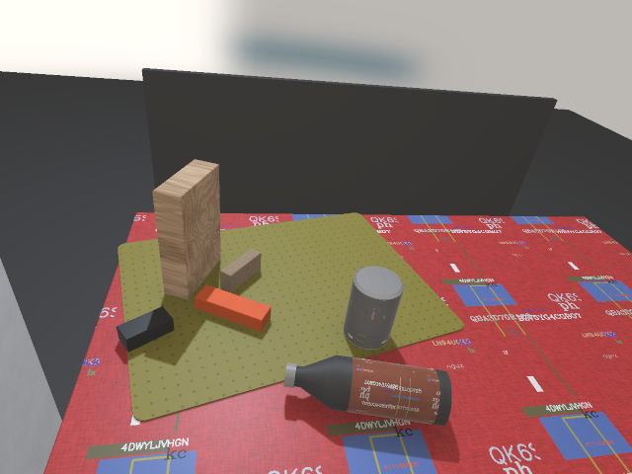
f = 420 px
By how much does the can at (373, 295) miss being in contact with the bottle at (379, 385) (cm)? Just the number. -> 5.5
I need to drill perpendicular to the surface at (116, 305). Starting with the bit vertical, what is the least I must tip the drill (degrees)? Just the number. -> 0
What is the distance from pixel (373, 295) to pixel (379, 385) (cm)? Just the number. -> 12.1
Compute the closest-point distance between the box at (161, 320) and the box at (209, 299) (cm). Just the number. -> 4.8
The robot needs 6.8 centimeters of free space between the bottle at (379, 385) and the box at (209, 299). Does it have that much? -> yes
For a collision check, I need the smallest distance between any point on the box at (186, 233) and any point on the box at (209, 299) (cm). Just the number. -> 2.0
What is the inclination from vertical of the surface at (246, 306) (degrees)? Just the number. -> 90
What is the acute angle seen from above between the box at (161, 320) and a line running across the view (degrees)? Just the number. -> 43
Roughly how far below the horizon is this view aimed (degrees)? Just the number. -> 33
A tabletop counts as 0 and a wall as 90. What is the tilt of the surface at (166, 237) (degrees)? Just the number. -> 90
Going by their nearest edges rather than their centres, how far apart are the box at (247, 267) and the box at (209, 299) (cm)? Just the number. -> 2.3
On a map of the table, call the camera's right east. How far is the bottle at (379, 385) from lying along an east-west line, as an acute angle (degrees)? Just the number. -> 5
